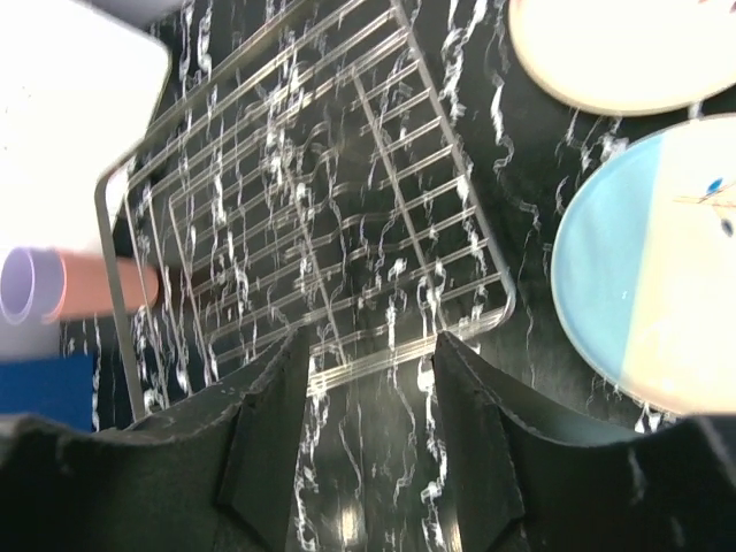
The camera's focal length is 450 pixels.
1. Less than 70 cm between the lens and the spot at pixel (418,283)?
Yes
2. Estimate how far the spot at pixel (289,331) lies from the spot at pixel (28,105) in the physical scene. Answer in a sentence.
The Euclidean distance from the spot at pixel (28,105) to the spot at pixel (289,331) measures 43.1 cm.
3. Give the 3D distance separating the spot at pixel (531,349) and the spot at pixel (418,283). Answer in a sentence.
The direct distance between the spot at pixel (531,349) and the spot at pixel (418,283) works out to 11.8 cm.
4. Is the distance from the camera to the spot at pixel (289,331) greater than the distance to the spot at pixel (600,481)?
Yes
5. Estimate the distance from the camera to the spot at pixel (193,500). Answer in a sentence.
The z-distance from the camera to the spot at pixel (193,500) is 5.8 cm.
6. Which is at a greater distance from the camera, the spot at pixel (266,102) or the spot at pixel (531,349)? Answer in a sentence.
Of the two, the spot at pixel (266,102) and the spot at pixel (531,349), the farther is the spot at pixel (266,102).
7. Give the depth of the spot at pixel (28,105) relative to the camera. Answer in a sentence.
The depth of the spot at pixel (28,105) is 54.8 cm.
